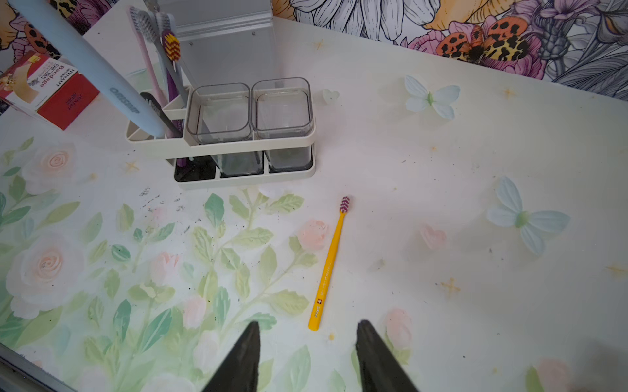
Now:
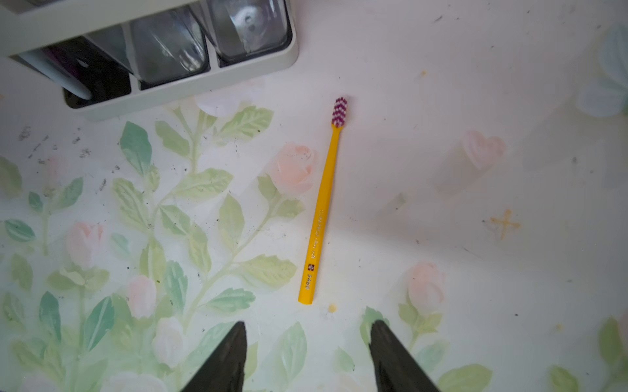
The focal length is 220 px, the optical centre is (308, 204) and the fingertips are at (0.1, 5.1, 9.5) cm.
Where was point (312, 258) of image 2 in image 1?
[320, 295]
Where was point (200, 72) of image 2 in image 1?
[257, 174]
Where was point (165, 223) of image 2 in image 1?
[222, 260]
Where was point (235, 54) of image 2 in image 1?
[279, 167]
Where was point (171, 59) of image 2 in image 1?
[242, 165]
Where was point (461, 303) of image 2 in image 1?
[424, 343]
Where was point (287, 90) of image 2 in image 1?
[313, 188]
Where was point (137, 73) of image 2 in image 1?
[221, 168]
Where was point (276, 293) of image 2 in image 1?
[292, 320]
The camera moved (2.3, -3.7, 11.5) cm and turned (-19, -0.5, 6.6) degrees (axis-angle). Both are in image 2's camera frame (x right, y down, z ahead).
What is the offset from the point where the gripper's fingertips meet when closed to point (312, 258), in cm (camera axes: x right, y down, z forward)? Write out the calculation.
In image 1: (320, 295)
Lens distortion: small, but non-square pixels can throw off triangulation
Depth by eye: about 20.2 cm
Right of the camera: about 0.4 cm
Down from the camera: about 4.6 cm
From the fingertips = (right, down, depth) - fingertips = (0.4, 4.6, 20.2) - (0.1, 5.1, 9.5) = (0.3, -0.5, 10.7) cm
Between the fingers? no
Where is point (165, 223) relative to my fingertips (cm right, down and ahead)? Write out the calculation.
In image 1: (222, 260)
Lens distortion: small
Without the rotation = (222, 260) rotated by (19, 0.5, -6.6) degrees = (230, 195)
Shift in x = 230 - 165 = 65 px
Pixels from centre = 230 - 308 = -78 px
Depth = (focal length * move right - pixels from centre * move ahead) / shift = (220 * 2.3 - (-78) * 11.5) / 65 = (506 - (-897)) / 65 = 1403 / 65 = 21.6 cm
Right of the camera: about -14.1 cm
Down from the camera: about 1.7 cm
From the fingertips = (right, down, depth) - fingertips = (-14.1, 1.7, 21.6) - (0.1, 5.1, 9.5) = (-14.2, -3.4, 12.1) cm
Between the fingers? no
